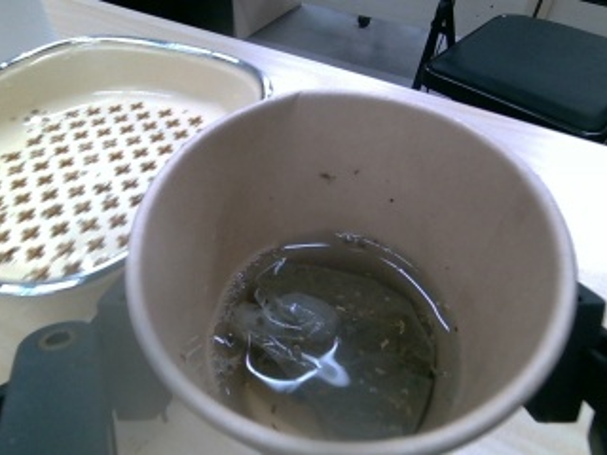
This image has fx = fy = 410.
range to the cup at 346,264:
0.134m
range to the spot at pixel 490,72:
0.872m
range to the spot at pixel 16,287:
0.109m
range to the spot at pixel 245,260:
0.121m
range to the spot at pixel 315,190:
0.116m
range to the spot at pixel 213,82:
0.199m
